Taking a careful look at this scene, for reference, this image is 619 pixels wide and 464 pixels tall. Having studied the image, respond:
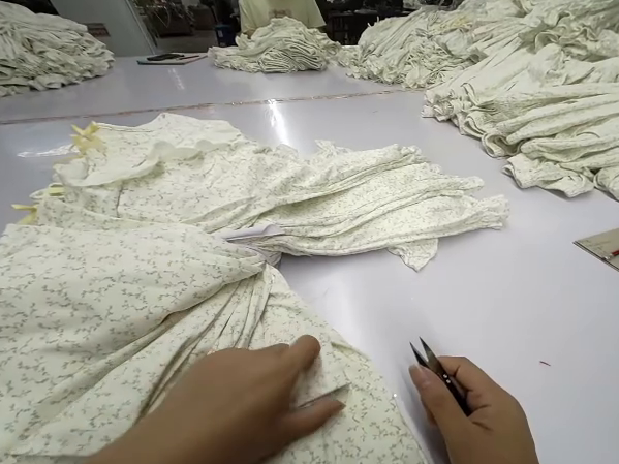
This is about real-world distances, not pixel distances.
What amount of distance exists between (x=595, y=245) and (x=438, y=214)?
214 millimetres

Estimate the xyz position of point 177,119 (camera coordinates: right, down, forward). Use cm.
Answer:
(-15.2, -17.9, 41.7)

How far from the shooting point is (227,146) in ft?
1.29

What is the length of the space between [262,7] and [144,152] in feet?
6.17

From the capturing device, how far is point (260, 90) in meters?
1.45

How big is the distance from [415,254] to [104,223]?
32.3 centimetres

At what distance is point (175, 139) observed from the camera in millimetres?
388

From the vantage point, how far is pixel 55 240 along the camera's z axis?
27.9cm

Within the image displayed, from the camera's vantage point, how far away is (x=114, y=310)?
24.7 centimetres

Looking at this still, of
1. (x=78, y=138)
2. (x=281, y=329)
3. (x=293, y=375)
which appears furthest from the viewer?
(x=78, y=138)

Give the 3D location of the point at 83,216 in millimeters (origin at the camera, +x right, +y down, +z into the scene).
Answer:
(-196, -18, 327)

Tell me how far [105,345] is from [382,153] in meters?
0.44

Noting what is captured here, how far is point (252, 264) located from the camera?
30.4cm

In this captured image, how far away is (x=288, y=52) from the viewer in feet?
4.15

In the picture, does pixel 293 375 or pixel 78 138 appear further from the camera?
pixel 78 138

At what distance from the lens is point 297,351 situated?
0.23 metres

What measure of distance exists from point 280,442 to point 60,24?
1.85 metres

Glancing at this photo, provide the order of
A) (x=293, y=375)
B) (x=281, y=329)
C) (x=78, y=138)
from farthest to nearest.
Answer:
1. (x=78, y=138)
2. (x=281, y=329)
3. (x=293, y=375)

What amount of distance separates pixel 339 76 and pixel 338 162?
121.8 centimetres

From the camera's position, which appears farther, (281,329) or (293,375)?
(281,329)

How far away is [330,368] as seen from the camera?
0.26 meters

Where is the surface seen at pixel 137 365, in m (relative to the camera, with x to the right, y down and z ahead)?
(-0.108, 0.116, 0.236)
